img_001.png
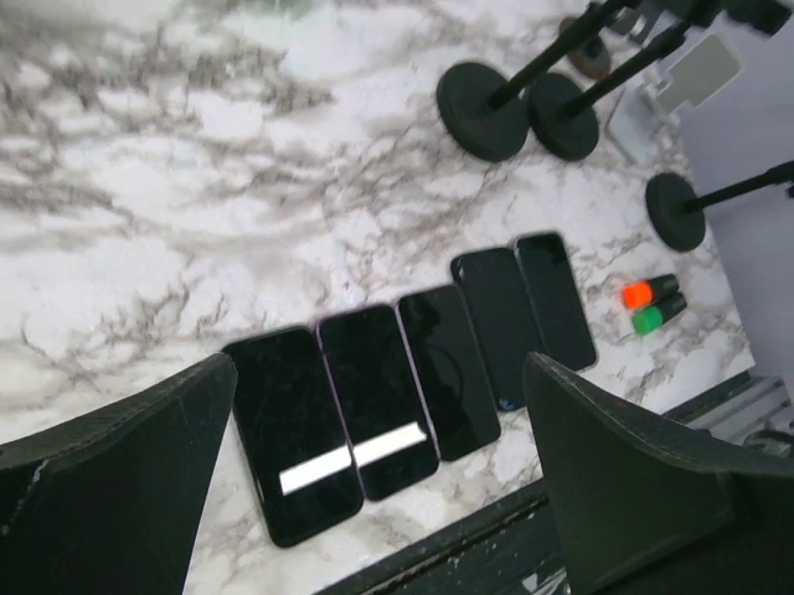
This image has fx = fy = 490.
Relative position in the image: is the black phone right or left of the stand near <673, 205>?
left
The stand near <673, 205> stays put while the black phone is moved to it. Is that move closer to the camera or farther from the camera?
farther
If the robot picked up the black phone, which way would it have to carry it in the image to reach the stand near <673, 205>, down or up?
up
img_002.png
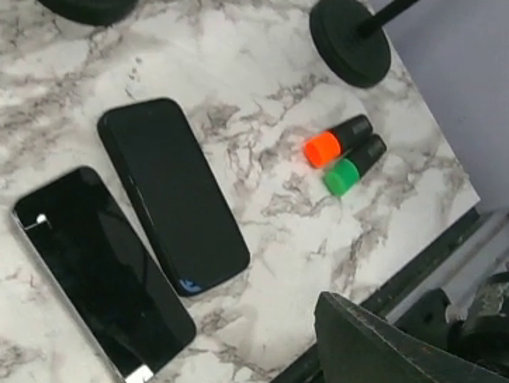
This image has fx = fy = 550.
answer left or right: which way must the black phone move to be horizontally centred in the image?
right
